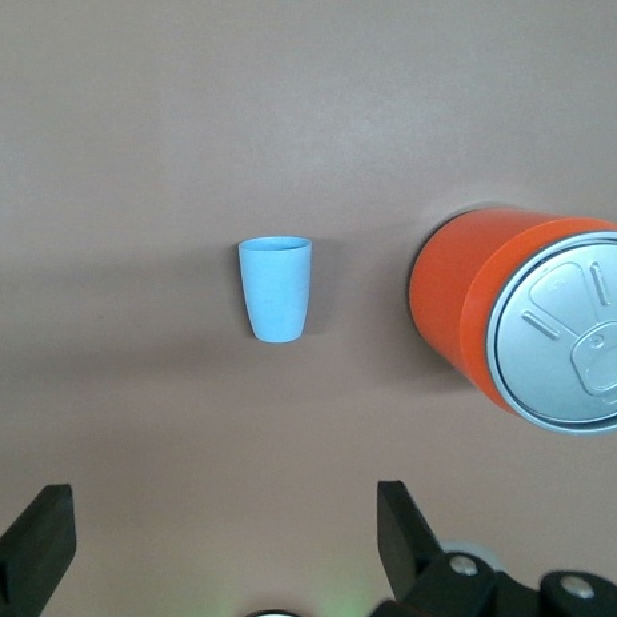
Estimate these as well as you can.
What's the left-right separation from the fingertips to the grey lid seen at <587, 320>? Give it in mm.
Right 264 millimeters
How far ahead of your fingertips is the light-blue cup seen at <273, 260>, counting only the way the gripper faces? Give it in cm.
36.6 centimeters
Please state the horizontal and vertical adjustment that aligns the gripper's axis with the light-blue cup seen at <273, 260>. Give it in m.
Right 0.028 meters, up 0.060 meters
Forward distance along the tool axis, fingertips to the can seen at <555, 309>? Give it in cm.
23.1 centimeters
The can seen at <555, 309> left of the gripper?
No
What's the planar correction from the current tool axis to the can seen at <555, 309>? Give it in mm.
Right 239 millimeters, up 27 millimeters
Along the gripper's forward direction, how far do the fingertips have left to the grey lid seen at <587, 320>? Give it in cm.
23.1 centimeters
